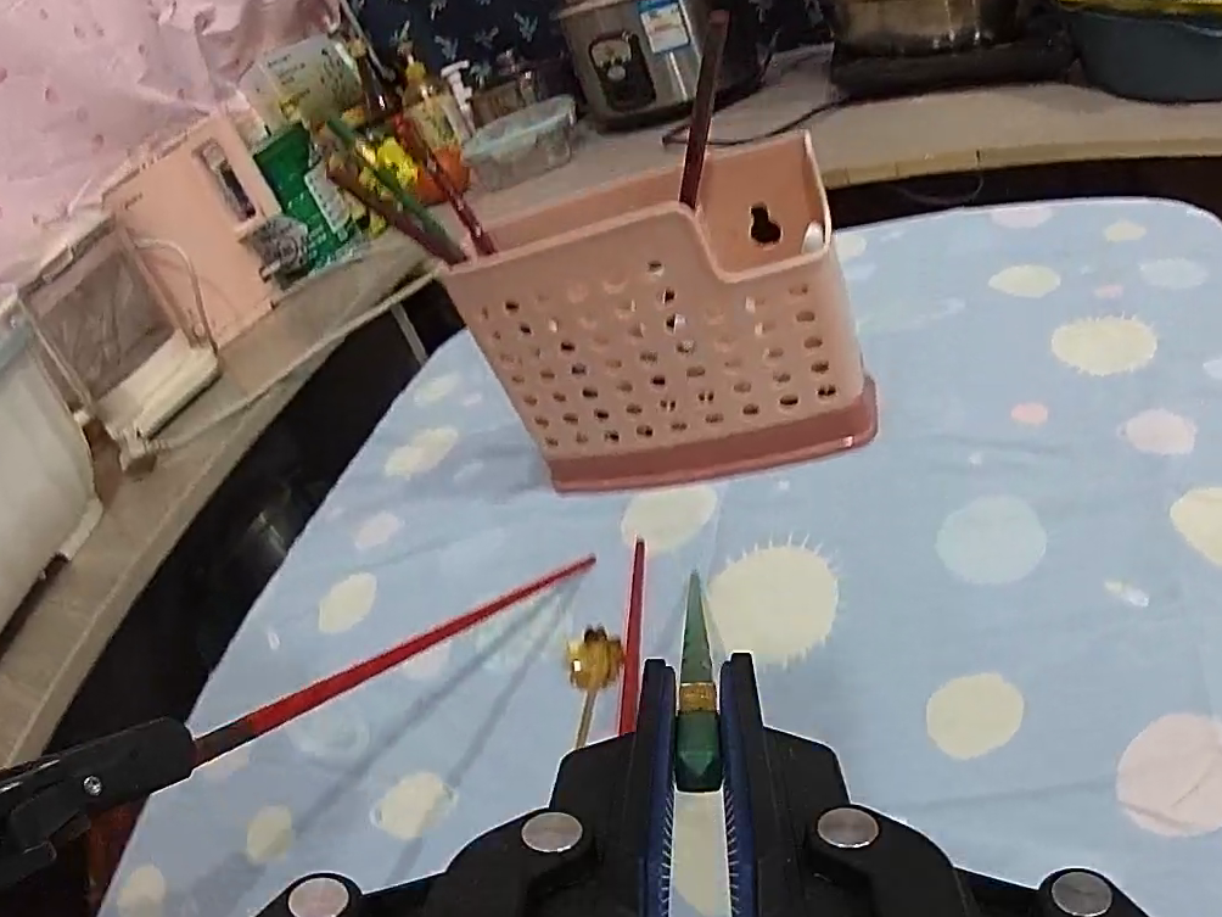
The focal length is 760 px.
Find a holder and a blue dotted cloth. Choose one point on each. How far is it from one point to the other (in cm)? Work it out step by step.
Holder: at (657, 341), depth ≈ 34.3 cm
Blue dotted cloth: at (1137, 605), depth ≈ 24.9 cm
Difference across the image ≈ 21.6 cm
Depth difference = 34.3 − 24.9 = 9.4 cm
Total distance = √(difference across the image² + depth difference²) = √(21.6² + 9.4²) = 23.6 cm
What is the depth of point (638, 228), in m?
0.303
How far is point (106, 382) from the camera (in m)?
0.612
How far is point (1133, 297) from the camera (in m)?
0.392
